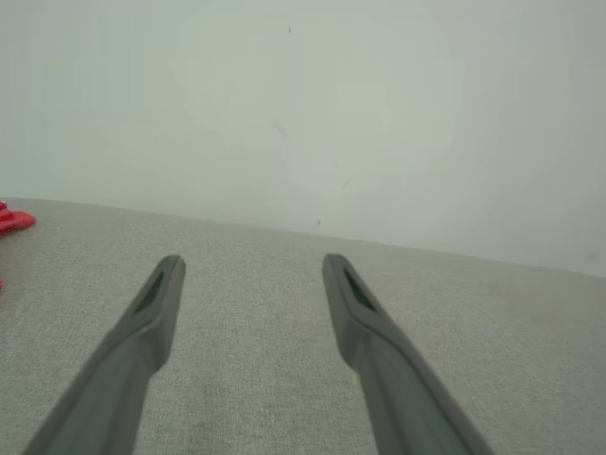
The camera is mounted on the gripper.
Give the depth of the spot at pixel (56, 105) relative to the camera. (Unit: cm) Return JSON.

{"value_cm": 52.7}

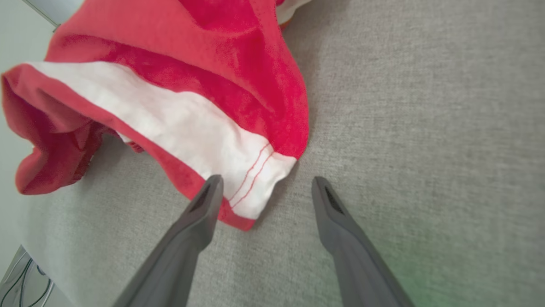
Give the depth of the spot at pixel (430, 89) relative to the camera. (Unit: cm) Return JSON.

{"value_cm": 9.6}

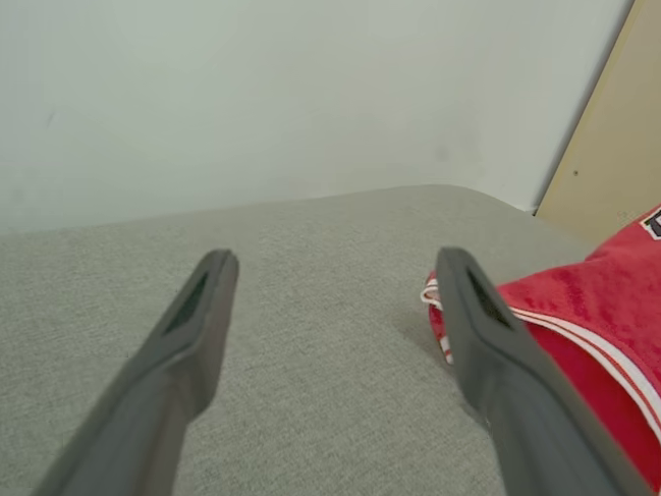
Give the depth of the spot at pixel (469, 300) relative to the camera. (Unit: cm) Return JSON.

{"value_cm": 8.6}

